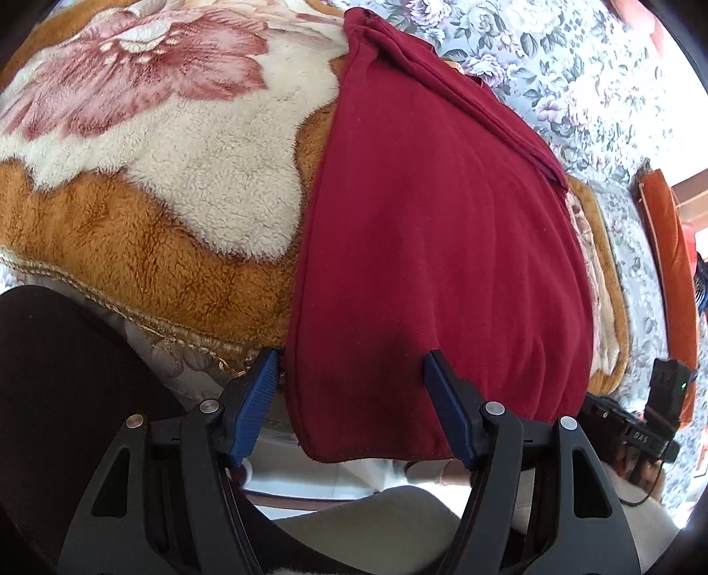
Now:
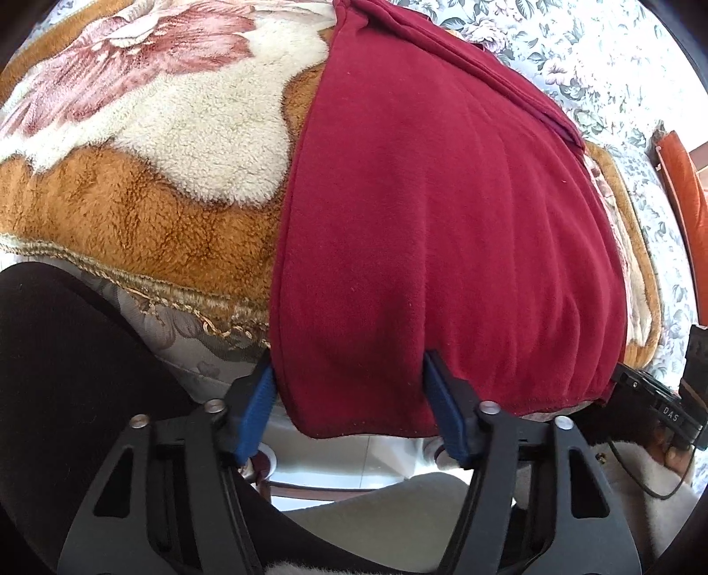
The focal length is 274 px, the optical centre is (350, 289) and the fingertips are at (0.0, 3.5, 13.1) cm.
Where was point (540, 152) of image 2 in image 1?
[524, 198]
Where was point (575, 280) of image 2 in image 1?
[544, 324]
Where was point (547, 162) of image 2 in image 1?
[529, 208]
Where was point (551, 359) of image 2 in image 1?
[519, 393]
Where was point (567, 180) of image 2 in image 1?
[547, 227]
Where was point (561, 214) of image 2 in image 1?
[537, 259]
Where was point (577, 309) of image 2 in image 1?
[544, 350]
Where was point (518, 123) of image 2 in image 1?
[506, 168]
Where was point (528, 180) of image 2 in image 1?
[509, 229]
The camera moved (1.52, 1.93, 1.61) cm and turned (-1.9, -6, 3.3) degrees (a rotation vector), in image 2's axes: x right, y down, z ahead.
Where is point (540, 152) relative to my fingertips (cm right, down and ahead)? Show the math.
In image 1: (524, 198)
Lens distortion: too large to triangulate
Estimated depth ≈ 17.6 cm
Right of the camera ≈ 16.8 cm
Down from the camera ≈ -12.2 cm
Offset = (right, down, depth) − fingertips = (16.8, -12.2, 17.6) − (0.0, 3.5, 13.1) = (16.8, -15.7, 4.5) cm
Between the fingers? no
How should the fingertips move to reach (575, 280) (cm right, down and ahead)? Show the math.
In image 1: (544, 324)
Lens distortion: too large to triangulate
Estimated depth ≈ 15.8 cm
Right of the camera ≈ 17.3 cm
Down from the camera ≈ -0.7 cm
Offset = (right, down, depth) − fingertips = (17.3, -0.7, 15.8) − (0.0, 3.5, 13.1) = (17.3, -4.2, 2.7) cm
Between the fingers? no
